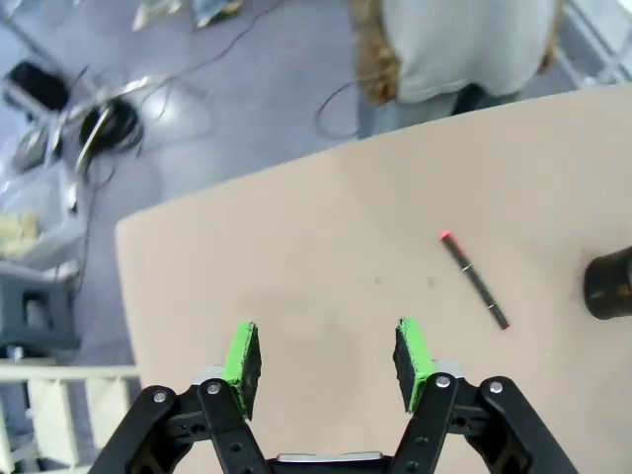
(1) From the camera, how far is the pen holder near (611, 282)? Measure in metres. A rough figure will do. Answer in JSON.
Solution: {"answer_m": 0.29}
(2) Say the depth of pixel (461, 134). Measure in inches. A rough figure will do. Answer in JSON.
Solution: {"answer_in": 16}
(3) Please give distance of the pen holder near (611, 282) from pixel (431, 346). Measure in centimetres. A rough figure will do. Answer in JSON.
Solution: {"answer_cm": 22}
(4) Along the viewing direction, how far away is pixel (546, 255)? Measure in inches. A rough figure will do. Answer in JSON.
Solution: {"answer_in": 14}
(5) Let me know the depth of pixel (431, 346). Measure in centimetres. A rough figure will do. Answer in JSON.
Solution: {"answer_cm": 37}
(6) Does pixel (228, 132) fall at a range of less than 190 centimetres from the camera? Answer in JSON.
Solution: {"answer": true}
